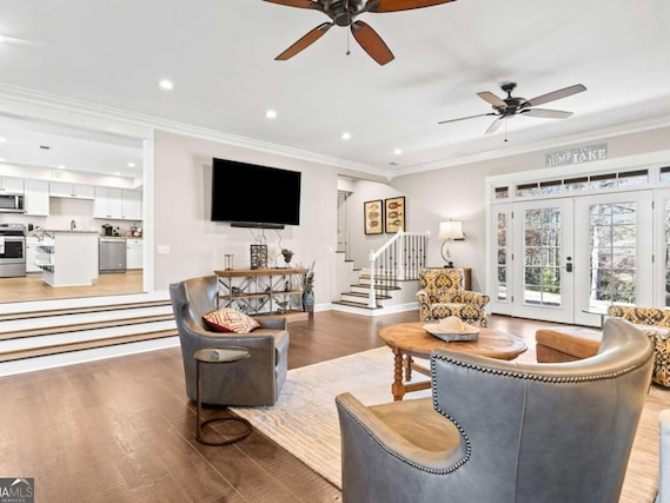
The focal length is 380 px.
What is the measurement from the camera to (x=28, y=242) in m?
8.90

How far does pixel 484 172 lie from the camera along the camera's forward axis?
706cm

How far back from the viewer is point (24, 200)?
8.90 metres

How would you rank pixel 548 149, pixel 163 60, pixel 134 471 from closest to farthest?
pixel 134 471 < pixel 163 60 < pixel 548 149

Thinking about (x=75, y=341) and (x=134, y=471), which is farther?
(x=75, y=341)

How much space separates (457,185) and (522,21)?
4575mm

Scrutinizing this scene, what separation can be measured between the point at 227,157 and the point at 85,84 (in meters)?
2.26

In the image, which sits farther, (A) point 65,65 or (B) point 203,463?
(A) point 65,65

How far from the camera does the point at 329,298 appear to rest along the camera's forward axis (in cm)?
759

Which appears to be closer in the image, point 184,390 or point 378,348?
point 184,390

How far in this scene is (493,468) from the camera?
37.1 inches

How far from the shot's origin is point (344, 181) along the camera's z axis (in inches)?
379

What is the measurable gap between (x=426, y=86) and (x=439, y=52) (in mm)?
733

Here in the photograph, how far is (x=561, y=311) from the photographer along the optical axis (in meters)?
6.20

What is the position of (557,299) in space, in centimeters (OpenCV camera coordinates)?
(364, 79, 626)

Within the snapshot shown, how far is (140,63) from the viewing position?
3.72m

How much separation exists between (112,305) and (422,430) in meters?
4.76

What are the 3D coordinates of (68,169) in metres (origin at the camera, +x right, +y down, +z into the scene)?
(-6.46, -2.00, 9.30)

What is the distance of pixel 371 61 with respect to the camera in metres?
3.70

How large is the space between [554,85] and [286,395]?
4250mm

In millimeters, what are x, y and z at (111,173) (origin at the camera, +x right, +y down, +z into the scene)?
(-5830, -2026, 9979)

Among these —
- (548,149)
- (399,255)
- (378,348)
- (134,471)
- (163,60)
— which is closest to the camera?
(134,471)

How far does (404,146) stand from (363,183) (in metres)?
2.82
